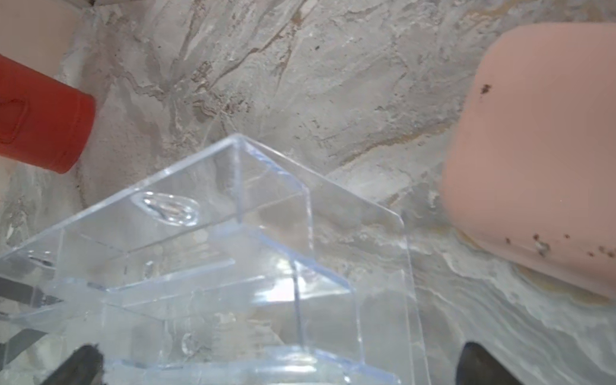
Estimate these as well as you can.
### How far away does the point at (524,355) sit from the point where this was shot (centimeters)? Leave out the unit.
14.3

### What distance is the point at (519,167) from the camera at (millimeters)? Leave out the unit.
126

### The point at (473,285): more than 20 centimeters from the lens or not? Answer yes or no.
no

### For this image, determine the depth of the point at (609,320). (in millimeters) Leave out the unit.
131

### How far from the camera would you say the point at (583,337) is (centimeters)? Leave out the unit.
13.5

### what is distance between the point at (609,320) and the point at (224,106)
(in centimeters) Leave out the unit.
23.0

